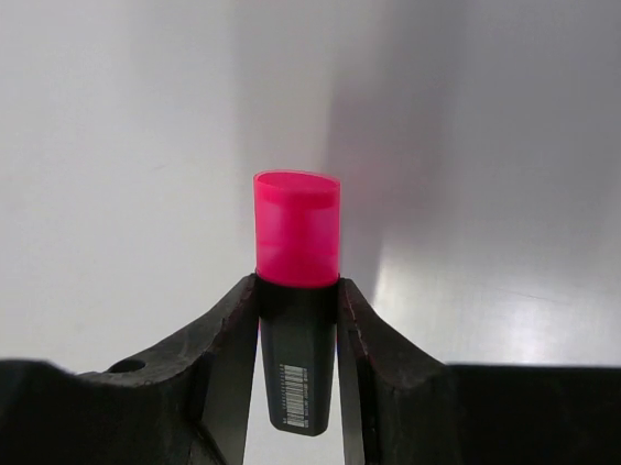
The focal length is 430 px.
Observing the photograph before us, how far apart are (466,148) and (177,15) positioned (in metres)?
0.119

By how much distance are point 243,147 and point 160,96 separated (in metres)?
0.042

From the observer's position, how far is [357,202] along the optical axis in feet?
0.538

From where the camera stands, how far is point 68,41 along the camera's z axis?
185mm

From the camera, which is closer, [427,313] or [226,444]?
[226,444]

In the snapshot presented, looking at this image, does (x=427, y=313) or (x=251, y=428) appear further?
(x=251, y=428)

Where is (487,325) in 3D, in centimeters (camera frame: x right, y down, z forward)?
(6.7, 3.5, 16.2)

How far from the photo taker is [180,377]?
0.068m

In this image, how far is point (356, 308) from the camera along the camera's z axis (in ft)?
0.368

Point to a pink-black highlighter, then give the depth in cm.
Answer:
(297,222), 12.4 cm

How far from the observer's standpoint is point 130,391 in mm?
42

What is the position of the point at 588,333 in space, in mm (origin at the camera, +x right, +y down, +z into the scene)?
(98, 36, 150)

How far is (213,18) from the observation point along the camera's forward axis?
16.0 centimetres

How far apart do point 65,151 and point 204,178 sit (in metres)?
0.076

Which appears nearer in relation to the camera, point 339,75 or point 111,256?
point 339,75

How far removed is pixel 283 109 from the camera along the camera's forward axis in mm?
162

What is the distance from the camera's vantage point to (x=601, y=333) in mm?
148

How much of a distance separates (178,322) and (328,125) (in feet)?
0.410
